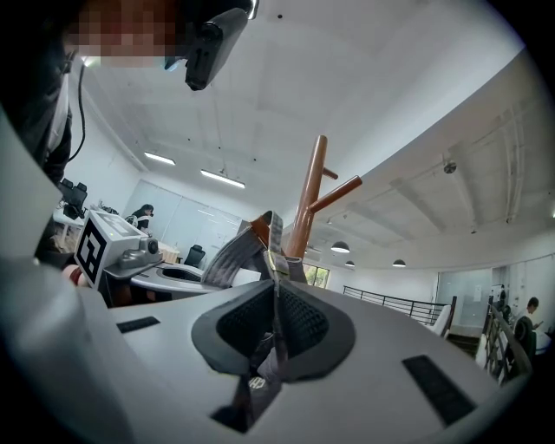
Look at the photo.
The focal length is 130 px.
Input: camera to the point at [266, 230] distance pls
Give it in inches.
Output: 5.8 inches
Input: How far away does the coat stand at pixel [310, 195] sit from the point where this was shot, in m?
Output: 0.237 metres
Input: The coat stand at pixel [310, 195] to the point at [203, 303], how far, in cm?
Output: 22.3 centimetres
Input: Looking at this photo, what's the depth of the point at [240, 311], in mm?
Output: 68 millimetres
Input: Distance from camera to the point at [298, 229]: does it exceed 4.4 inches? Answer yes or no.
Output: yes
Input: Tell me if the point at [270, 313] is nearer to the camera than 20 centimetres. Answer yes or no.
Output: yes
